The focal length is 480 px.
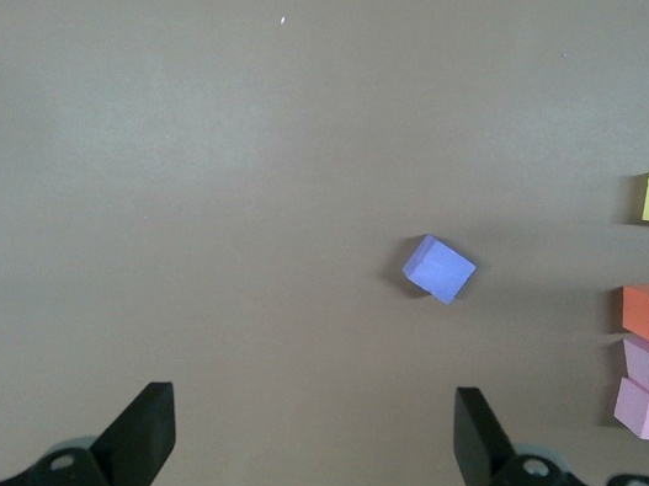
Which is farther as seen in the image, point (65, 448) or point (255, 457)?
point (255, 457)

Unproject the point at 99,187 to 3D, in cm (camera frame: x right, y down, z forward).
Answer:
(-29.0, -7.2, 62.3)

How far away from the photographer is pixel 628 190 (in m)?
0.615

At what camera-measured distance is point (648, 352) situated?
0.599 meters

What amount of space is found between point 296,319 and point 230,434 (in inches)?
7.48

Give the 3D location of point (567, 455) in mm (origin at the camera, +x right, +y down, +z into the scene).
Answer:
(349, 306, 673)

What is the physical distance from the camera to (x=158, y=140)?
61.3cm

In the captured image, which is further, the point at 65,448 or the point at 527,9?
the point at 527,9

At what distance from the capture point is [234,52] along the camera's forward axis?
59.6cm

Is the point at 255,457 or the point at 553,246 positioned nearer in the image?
the point at 553,246

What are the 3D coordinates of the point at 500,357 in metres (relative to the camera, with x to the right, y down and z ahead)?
(0.244, 0.158, 0.652)

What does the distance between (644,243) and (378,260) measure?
364mm

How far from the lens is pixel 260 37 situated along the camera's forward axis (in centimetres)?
59.3

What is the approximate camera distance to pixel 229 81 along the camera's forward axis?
1.972 ft

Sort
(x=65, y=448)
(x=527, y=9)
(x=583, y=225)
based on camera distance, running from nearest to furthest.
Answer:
(x=65, y=448) → (x=527, y=9) → (x=583, y=225)

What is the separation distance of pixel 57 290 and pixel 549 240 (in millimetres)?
659

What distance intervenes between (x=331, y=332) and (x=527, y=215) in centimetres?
30.5

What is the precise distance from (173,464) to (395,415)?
319 mm

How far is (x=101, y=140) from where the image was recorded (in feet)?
2.014

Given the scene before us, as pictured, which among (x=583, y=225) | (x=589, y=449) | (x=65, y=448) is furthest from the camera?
(x=589, y=449)

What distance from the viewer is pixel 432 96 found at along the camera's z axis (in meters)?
0.601

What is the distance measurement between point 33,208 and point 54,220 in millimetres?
30

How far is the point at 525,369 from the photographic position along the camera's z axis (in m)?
0.654
